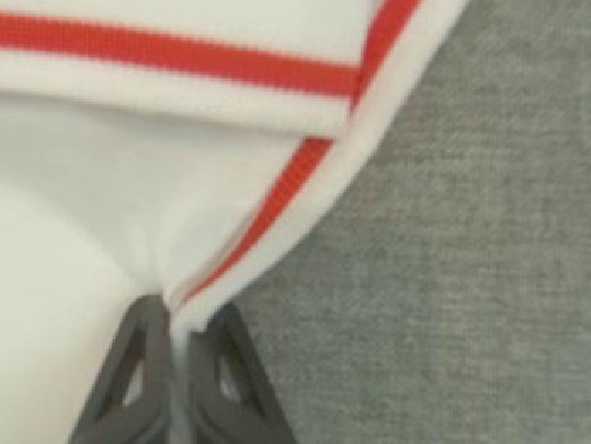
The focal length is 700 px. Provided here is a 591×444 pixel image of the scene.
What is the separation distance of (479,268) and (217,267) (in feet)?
0.116

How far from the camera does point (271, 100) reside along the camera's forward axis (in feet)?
0.278

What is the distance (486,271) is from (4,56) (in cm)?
6.9

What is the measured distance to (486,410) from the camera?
10.2cm

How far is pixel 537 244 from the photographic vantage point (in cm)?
10.0

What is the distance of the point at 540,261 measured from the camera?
0.100m

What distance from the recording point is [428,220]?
0.322 feet

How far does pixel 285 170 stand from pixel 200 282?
0.018 meters

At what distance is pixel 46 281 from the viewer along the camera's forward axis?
0.088 metres

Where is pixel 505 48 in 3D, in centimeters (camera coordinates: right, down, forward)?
(2.6, -2.2, 9.8)

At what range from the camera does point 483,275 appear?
0.100 metres

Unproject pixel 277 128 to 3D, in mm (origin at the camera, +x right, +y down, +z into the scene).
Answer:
(-2, -11, 86)

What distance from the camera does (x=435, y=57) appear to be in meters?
0.097

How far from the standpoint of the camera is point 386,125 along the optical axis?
9.2 centimetres

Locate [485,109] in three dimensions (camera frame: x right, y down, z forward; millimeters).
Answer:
(24, -14, 98)
